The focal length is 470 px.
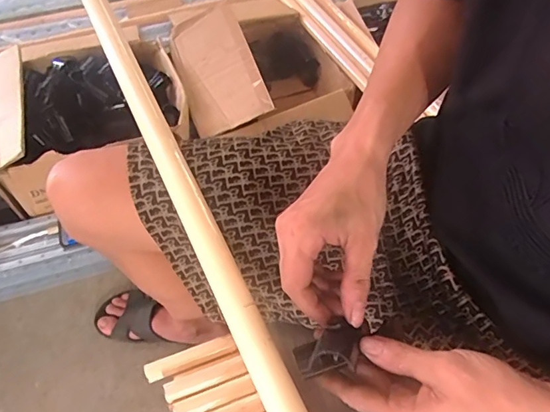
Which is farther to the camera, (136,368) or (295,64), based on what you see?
(295,64)

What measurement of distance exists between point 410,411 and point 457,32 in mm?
307

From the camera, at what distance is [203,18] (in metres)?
0.946

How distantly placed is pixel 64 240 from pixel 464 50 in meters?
0.677

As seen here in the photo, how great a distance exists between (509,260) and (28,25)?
1173 millimetres

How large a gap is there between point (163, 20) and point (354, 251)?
906 mm

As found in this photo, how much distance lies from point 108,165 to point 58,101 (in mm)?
510

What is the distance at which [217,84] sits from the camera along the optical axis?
0.872 m

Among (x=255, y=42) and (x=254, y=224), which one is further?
(x=255, y=42)

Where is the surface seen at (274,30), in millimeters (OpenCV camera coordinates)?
(-1, -385, 1031)

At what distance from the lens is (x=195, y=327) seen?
0.761 meters

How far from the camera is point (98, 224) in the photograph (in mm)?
449

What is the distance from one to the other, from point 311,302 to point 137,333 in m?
0.585

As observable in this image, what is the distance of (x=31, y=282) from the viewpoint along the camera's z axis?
2.915 ft

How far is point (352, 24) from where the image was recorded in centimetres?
107.8

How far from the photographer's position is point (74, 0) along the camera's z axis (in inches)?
45.48

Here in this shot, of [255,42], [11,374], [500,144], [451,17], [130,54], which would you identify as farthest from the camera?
[255,42]

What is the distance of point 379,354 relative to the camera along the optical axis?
0.344 metres

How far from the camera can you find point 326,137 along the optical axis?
49.6cm

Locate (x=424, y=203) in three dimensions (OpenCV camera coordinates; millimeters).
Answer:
(133, -2, 419)

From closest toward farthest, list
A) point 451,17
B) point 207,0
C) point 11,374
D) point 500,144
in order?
point 500,144, point 451,17, point 11,374, point 207,0

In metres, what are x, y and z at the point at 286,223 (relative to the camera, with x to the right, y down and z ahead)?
(0.009, 0.013, 0.347)

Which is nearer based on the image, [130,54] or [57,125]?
[130,54]
